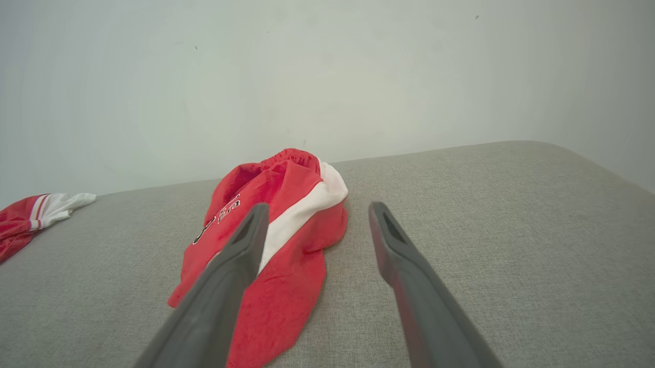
Q1. Given pixel (274, 193) and pixel (521, 156), return the one farther from the camera.
A1. pixel (521, 156)

Q2. Given pixel (538, 133) and pixel (499, 43), return the one farther from the camera.
A2. pixel (538, 133)

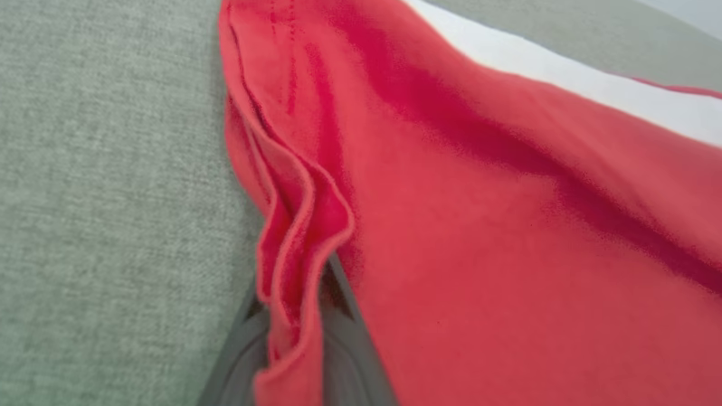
Q3. Given pixel (192, 363) and pixel (299, 8), return the one farther from the camera.
A3. pixel (299, 8)

Q4. Given pixel (354, 3) and pixel (38, 404), return the one farther from the camera.
A4. pixel (354, 3)

